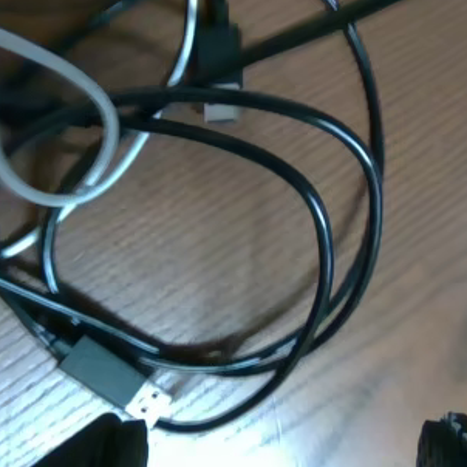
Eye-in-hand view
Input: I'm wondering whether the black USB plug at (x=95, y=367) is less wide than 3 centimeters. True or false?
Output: true
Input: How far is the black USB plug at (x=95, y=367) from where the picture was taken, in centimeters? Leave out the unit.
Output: 16.8
